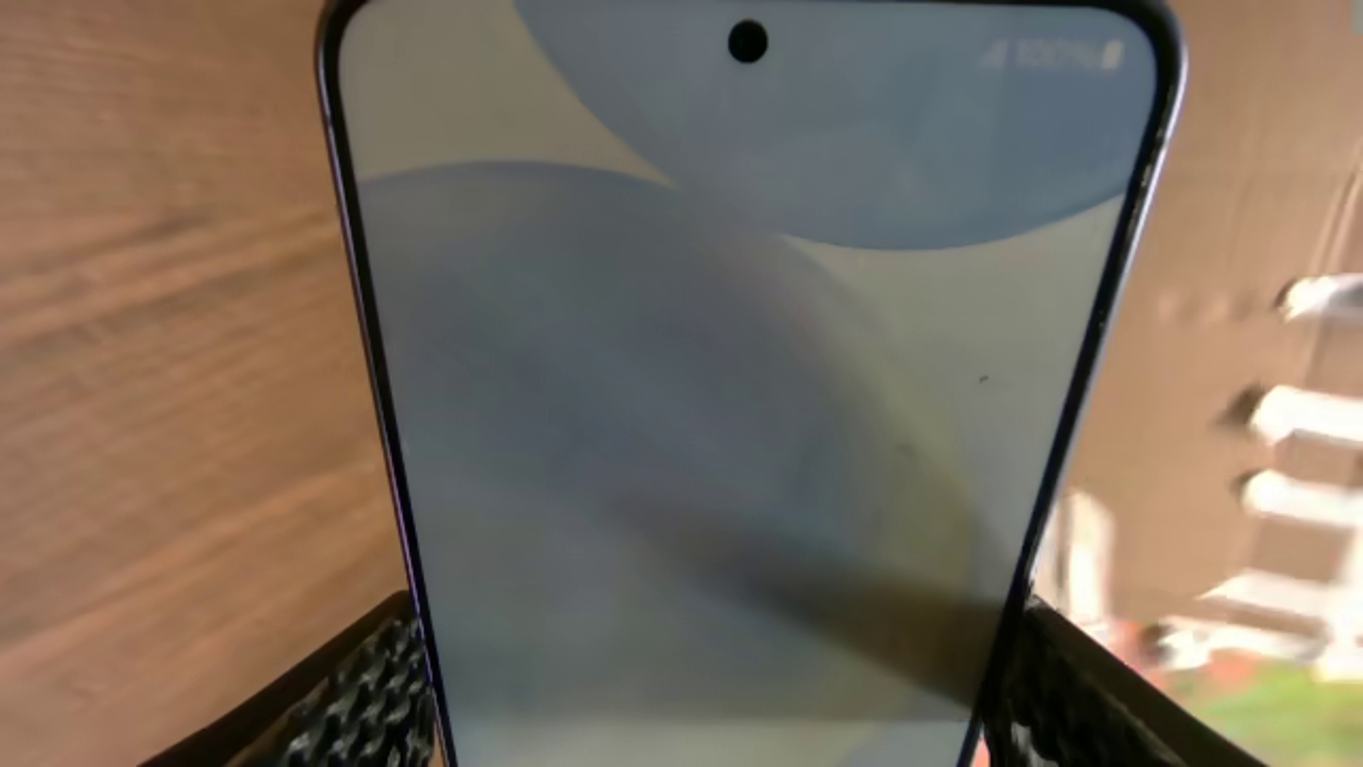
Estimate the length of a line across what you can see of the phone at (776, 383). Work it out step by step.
Physical size ≈ 7.4 cm
Opposite edges: (373, 383), (1087, 383)
Size in the image = 1087 - 373 = 714 px
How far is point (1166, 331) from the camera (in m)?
0.84
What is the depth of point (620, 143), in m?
0.06
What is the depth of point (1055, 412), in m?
0.07
